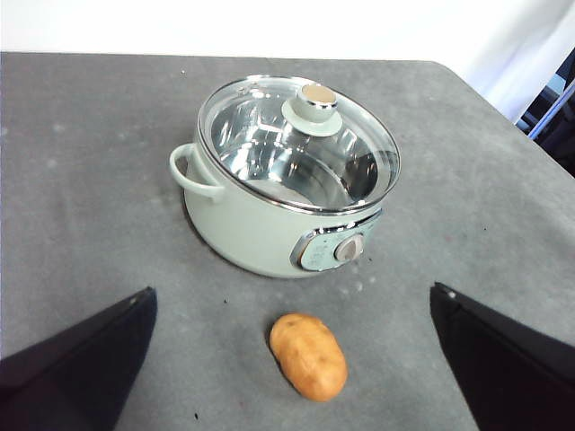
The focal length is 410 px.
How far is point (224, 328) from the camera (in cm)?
44.4
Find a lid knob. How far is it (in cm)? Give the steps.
Location: (310, 111)
Edge pixels: (297, 93), (336, 131)
Span in pixels = √((336 - 297)² + (131 - 93)²) = 54 px
Real span ≈ 6.0 cm
Depth = focal length · real span / span in pixels = 410 · 6.0 / 54 = 45.6 cm
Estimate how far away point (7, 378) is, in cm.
7.8
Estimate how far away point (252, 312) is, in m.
0.466
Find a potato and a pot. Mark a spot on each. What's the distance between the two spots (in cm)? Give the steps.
Potato: at (308, 354), depth ≈ 39.3 cm
Pot: at (292, 171), depth ≈ 57.5 cm
Difference across the image ≈ 19.8 cm
Depth difference = 57.5 - 39.3 = 18.2 cm
Total distance = √(difference across the image² + depth difference²) = √(19.8² + 18.2²) = 26.9 cm
